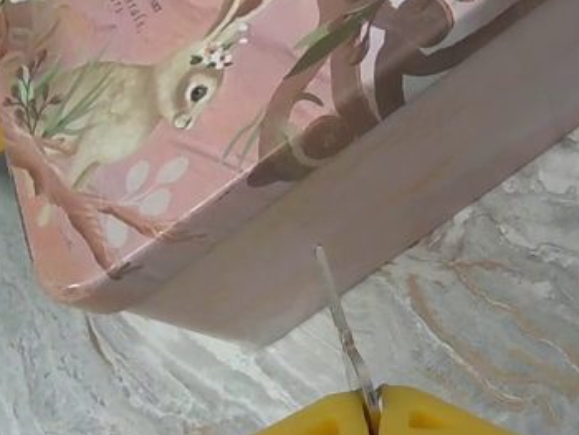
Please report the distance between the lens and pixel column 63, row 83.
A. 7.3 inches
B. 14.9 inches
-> A. 7.3 inches
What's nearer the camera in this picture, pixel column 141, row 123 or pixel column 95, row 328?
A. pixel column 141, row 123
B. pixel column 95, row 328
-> A. pixel column 141, row 123
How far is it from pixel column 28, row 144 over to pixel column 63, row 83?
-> 0.8 inches
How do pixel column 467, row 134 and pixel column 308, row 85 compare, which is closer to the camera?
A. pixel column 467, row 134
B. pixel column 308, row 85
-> B. pixel column 308, row 85
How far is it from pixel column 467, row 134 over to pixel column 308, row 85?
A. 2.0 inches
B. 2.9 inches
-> A. 2.0 inches
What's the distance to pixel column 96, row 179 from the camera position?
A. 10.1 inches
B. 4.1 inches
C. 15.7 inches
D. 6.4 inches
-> D. 6.4 inches
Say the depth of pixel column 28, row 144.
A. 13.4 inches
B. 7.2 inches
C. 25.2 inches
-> B. 7.2 inches
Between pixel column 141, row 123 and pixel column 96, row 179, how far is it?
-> 0.7 inches
